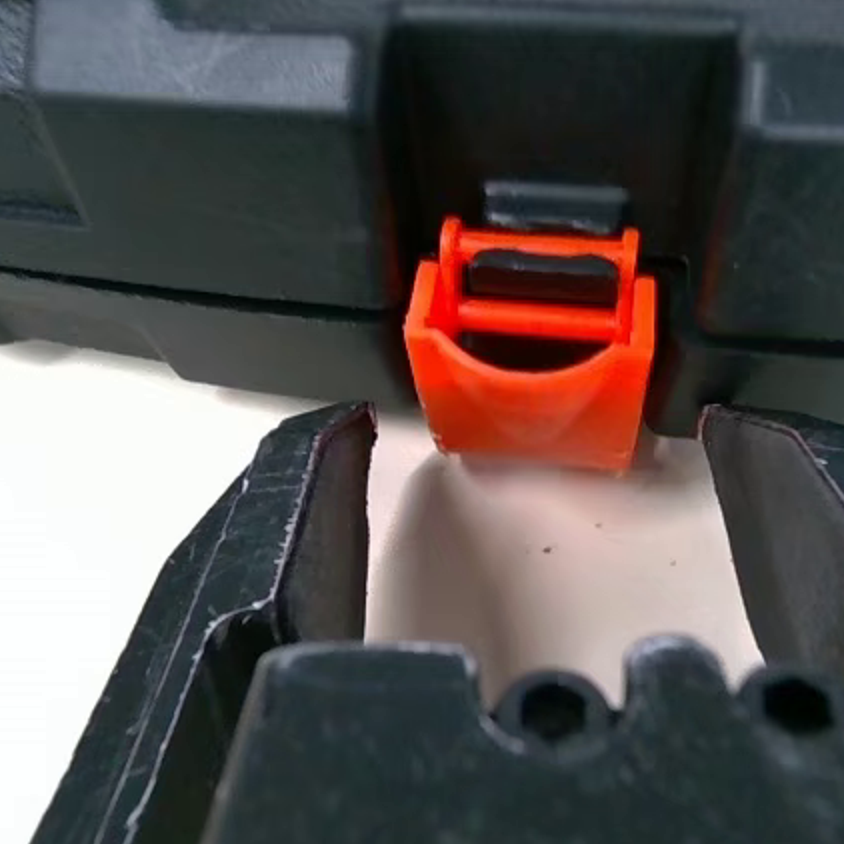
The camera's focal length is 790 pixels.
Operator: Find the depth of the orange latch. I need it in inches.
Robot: 3.8
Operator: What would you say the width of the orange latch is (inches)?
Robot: 1.1
